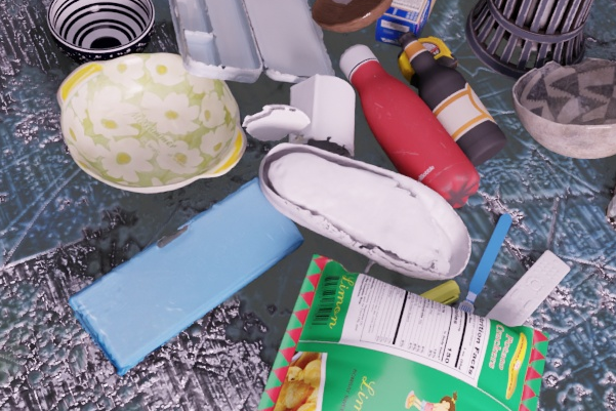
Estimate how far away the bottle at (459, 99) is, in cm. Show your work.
Opposite edges: (405, 34), (495, 154)
Physical span across the line of sight ≈ 18.0 cm
Apparent span = √((495 − 405)² + (154 − 34)²) = 150 px
Focal length ≈ 940 px
Depth = focal length × physical span ÷ apparent span = 940 × 18.0 ÷ 150 = 112.8 cm
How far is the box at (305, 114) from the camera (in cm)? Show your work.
Opposite edges: (243, 121), (355, 121)
Physical span across the line of sight ≈ 12.6 cm
Apparent span = 355 − 243 = 112 px
Depth = focal length × physical span ÷ apparent span = 940 × 12.6 ÷ 112 = 105.8 cm
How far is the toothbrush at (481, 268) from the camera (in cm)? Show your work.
Opposite edges: (509, 214), (464, 311)
Physical span across the line of sight ≈ 11.8 cm
Apparent span = √((509 − 464)² + (311 − 214)²) = 107 px
Depth = focal length × physical span ÷ apparent span = 940 × 11.8 ÷ 107 = 103.7 cm
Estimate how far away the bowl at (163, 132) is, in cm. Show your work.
Opposite edges: (59, 117), (242, 117)
Physical span across the line of sight ≈ 20.3 cm
Apparent span = 242 − 59 = 183 px
Depth = focal length × physical span ÷ apparent span = 940 × 20.3 ÷ 183 = 104.3 cm
